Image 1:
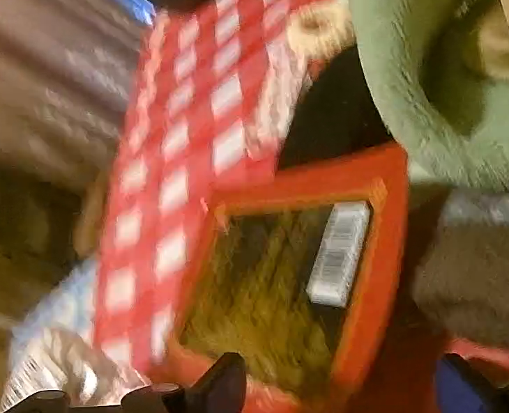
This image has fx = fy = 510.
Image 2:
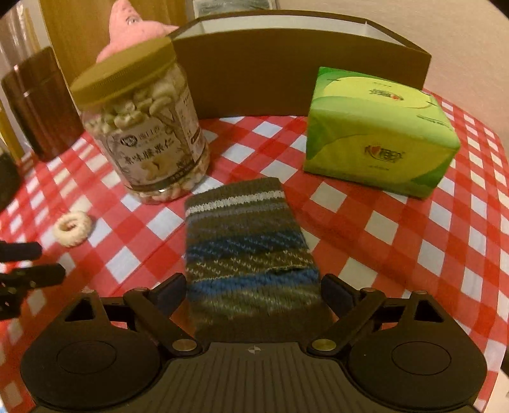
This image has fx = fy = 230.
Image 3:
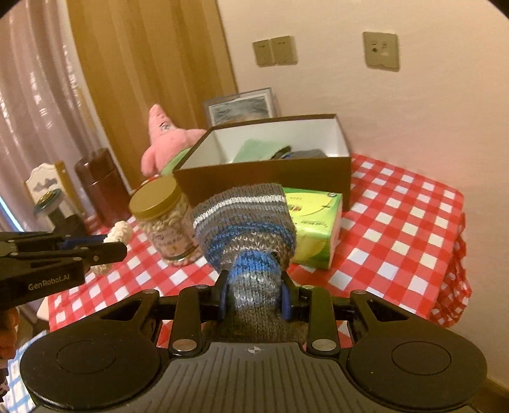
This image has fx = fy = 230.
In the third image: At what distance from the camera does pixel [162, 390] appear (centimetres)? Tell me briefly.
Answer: Somewhere near 3.9 centimetres.
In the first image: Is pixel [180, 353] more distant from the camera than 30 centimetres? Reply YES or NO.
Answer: NO.
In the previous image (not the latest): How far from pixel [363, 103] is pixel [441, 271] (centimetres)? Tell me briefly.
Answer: Around 15.6 centimetres, point to point.
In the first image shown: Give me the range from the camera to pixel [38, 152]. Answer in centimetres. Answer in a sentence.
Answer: It's roughly 205.0 centimetres from the lens.
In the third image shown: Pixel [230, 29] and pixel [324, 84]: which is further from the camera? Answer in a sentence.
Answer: Pixel [230, 29] is further away.
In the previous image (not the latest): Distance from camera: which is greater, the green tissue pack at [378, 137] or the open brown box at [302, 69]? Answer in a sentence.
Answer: The open brown box is more distant.
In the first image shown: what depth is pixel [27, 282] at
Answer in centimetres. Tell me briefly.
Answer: 194.2 centimetres.
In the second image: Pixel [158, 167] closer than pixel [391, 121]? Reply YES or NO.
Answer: NO.
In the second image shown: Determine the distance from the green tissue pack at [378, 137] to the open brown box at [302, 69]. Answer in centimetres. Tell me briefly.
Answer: Roughly 13.2 centimetres in a straight line.
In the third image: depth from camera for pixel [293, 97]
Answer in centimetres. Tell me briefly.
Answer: Around 65.6 centimetres.
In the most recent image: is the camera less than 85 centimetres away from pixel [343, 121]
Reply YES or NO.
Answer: YES.
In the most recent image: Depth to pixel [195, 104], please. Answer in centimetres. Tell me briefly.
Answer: About 73.9 centimetres from the camera.
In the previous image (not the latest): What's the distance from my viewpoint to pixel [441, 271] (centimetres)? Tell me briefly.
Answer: Looks like 15.6 centimetres.
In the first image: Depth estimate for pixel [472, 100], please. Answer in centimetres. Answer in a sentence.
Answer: Its depth is about 15.3 centimetres.
